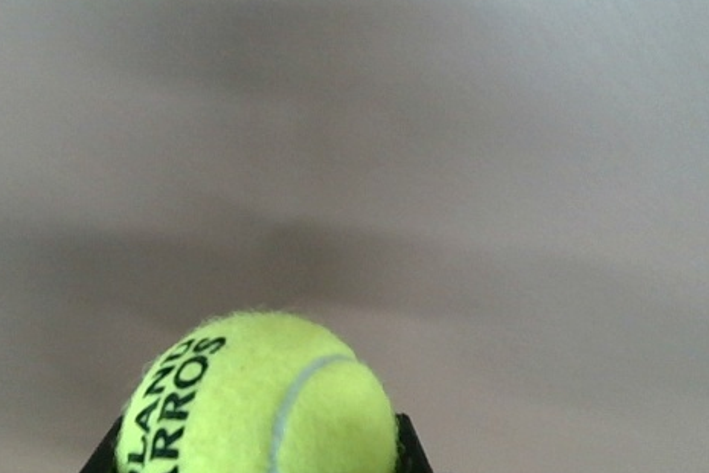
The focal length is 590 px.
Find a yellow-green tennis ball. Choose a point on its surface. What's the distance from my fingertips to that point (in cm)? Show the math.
Where the fingertips would meet: pixel (263, 438), depth: about 16.4 cm
Yellow-green tennis ball: pixel (256, 453), depth: about 11.1 cm
Forward = object depth - fingertip depth = 11.1 - 16.4 = -5.3 cm
Right of the fingertips: about 0.2 cm
Down from the fingertips: about -1.7 cm
Straight-line distance = sqrt(forward^2 + right^2 + down^2) = sqrt((-5.3)^2 + 0.2^2 + (-1.7)^2) = 5.6 cm
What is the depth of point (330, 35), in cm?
20.9
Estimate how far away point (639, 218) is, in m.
0.213
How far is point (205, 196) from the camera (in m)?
0.240
